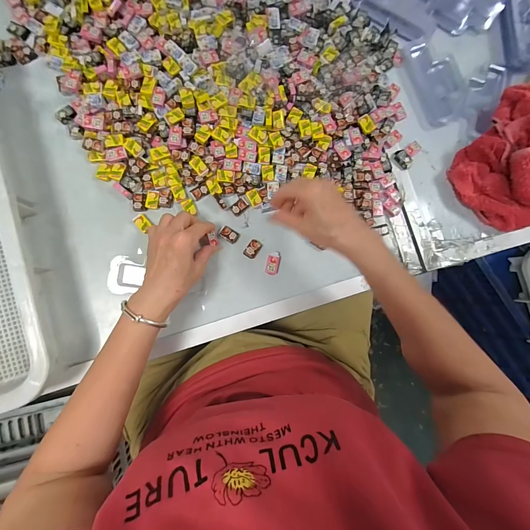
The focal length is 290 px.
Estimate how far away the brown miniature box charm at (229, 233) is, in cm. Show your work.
Endpoints: (219, 229), (237, 240)
Real span ~ 3.1 cm
Span in the image = sqrt((237 - 219)**2 + (240 - 229)**2) = 21 px
Depth = focal length * real span / span in the image = 290 * 3.1 / 21 = 42.8 cm
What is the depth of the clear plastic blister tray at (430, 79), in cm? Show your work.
Endpoints: (411, 42), (445, 125)
Real span ~ 14.5 cm
Span in the image = sqrt((445 - 411)**2 + (125 - 42)**2) = 90 px
Depth = focal length * real span / span in the image = 290 * 14.5 / 90 = 46.7 cm
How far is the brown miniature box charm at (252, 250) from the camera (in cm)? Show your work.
Endpoints: (258, 240), (246, 257)
Real span ~ 3.0 cm
Span in the image = sqrt((258 - 246)**2 + (257 - 240)**2) = 21 px
Depth = focal length * real span / span in the image = 290 * 3.0 / 21 = 41.4 cm
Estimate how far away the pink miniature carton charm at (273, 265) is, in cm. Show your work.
Endpoints: (276, 251), (270, 275)
Real span ~ 3.6 cm
Span in the image = sqrt((276 - 270)**2 + (275 - 251)**2) = 25 px
Depth = focal length * real span / span in the image = 290 * 3.6 / 25 = 41.8 cm
